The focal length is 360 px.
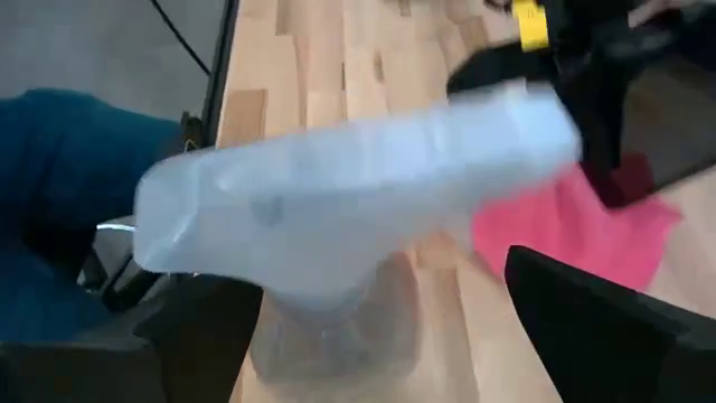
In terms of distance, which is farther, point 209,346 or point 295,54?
point 295,54

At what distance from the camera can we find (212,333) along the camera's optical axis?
0.236ft

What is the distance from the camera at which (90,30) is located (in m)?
2.010

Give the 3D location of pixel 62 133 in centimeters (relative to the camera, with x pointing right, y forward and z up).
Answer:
(-44.4, 54.4, 10.4)

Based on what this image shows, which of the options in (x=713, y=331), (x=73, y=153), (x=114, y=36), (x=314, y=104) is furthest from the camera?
(x=114, y=36)

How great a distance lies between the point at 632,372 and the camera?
6.5 centimetres

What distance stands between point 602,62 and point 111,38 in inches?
95.68

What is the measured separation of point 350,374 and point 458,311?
101 mm

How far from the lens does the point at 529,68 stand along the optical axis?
0.241 metres

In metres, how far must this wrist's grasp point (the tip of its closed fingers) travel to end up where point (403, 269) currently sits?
0.210

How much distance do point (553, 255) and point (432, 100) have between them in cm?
20.9

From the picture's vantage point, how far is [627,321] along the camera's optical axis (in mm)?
65

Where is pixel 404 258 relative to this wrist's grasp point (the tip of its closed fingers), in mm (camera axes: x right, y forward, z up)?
(34, 214, -31)

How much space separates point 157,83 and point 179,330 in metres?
2.045

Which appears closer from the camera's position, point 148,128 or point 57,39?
point 148,128

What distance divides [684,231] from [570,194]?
0.104 metres

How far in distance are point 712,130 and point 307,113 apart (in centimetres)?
33.7

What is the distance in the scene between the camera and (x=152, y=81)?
1.778 m

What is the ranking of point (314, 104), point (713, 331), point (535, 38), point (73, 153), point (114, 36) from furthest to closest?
point (114, 36) > point (73, 153) > point (314, 104) > point (535, 38) > point (713, 331)

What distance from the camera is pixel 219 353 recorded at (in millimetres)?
76

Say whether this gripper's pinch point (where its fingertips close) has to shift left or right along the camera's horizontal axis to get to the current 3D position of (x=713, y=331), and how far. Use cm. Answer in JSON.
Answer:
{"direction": "right", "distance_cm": 5.1}

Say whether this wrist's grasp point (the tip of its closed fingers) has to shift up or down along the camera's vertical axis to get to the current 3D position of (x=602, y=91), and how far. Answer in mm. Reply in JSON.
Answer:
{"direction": "up", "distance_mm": 92}

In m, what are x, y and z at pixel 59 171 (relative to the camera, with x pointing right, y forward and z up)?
(-0.442, 0.538, 0.046)

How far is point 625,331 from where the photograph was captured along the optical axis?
6.6cm

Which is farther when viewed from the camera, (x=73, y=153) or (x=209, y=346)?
(x=73, y=153)

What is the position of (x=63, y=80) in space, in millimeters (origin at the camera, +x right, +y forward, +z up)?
(-1479, 1819, 621)

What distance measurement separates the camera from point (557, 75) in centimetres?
24.6
